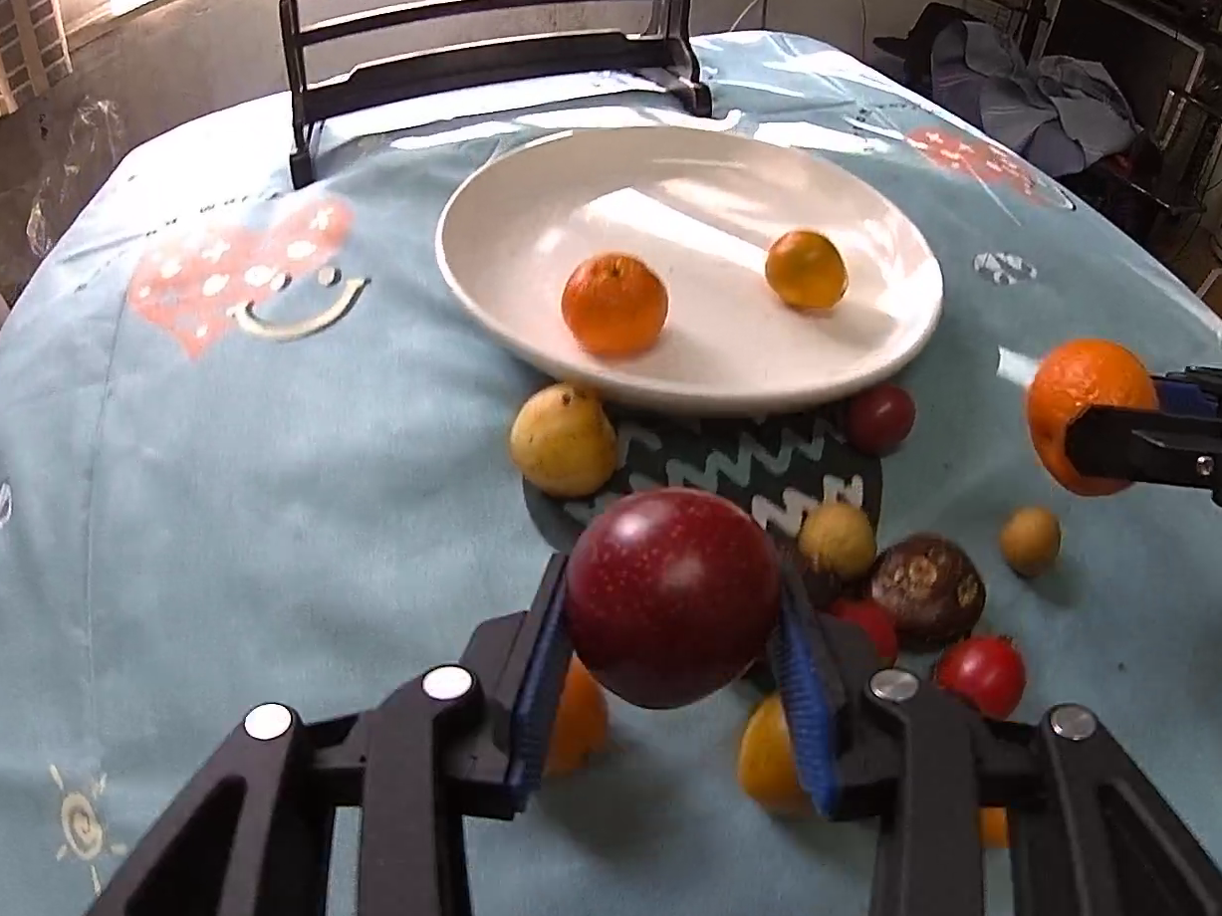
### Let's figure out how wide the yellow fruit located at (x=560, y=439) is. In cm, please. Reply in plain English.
The yellow fruit located at (x=560, y=439) measures 3.7 centimetres across.

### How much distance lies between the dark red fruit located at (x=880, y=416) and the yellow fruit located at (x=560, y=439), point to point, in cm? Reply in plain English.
Going straight from the dark red fruit located at (x=880, y=416) to the yellow fruit located at (x=560, y=439) covers 12.6 centimetres.

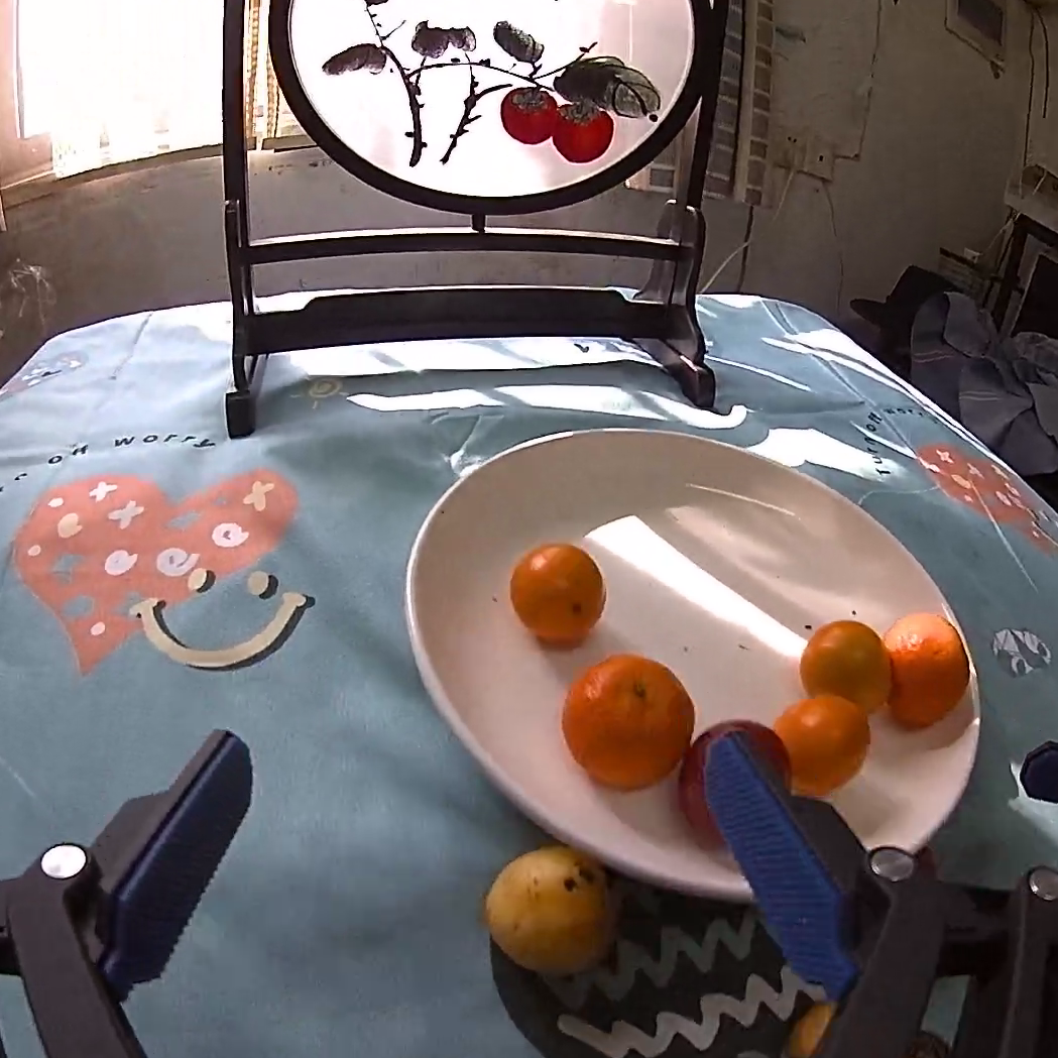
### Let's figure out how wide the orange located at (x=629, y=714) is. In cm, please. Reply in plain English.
The orange located at (x=629, y=714) measures 4.3 centimetres across.

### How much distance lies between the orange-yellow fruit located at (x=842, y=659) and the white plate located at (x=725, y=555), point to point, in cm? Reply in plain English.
Going straight from the orange-yellow fruit located at (x=842, y=659) to the white plate located at (x=725, y=555) covers 10.0 centimetres.

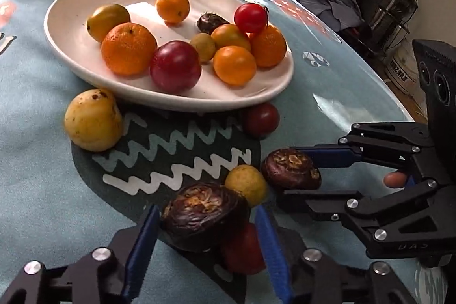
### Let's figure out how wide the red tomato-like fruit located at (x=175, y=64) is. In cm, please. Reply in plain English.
The red tomato-like fruit located at (x=175, y=64) measures 3.7 centimetres across.

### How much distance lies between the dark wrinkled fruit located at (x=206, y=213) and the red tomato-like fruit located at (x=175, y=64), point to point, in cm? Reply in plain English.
Going straight from the dark wrinkled fruit located at (x=206, y=213) to the red tomato-like fruit located at (x=175, y=64) covers 10.2 centimetres.

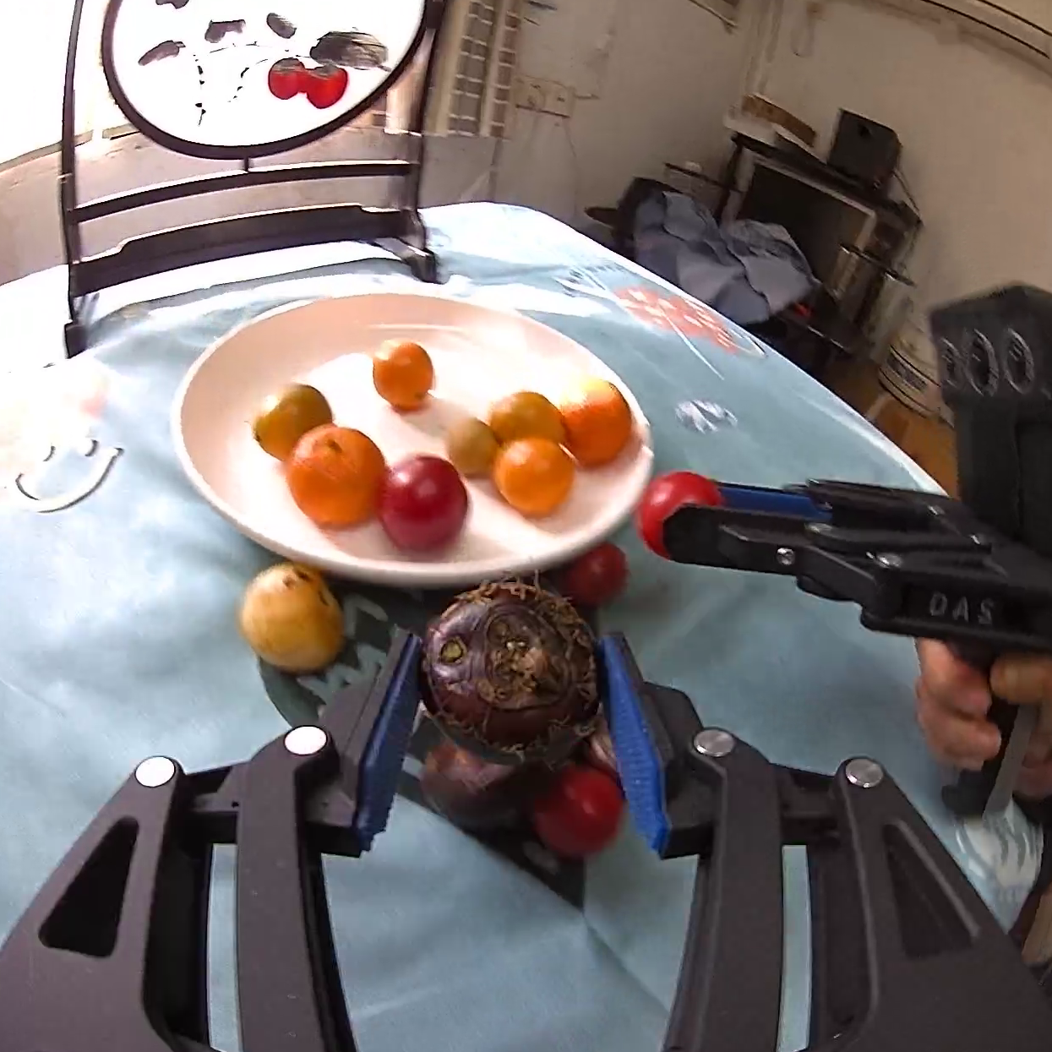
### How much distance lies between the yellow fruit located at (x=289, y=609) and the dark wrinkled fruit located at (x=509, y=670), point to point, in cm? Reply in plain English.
Going straight from the yellow fruit located at (x=289, y=609) to the dark wrinkled fruit located at (x=509, y=670) covers 9.7 centimetres.

